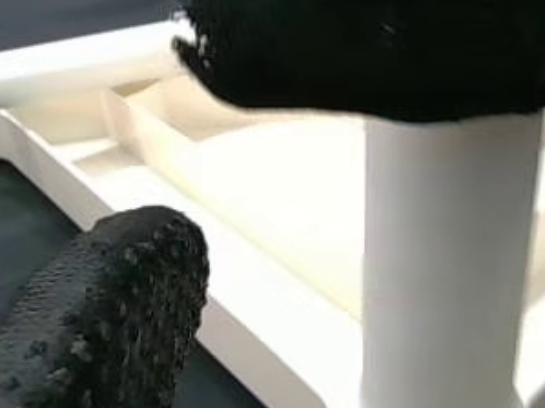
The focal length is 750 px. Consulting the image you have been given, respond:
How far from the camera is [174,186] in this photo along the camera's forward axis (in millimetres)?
363

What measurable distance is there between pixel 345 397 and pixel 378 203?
76 mm

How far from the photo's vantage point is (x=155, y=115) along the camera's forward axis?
38.9 centimetres

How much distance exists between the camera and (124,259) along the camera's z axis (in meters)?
0.08

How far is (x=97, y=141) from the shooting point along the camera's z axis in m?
0.40

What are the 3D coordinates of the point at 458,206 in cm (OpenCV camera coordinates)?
(3.3, 0.0, 13.1)

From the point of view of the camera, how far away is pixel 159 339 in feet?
0.28

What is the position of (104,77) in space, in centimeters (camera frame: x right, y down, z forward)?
(-8.2, -6.4, 38.2)

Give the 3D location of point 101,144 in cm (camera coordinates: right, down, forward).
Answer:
(-8.7, -3.2, 40.0)

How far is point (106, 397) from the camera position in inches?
2.88

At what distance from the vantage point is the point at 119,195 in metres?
0.36

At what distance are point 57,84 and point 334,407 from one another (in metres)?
0.24

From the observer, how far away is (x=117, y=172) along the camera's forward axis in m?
0.38

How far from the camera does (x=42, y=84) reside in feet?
1.22
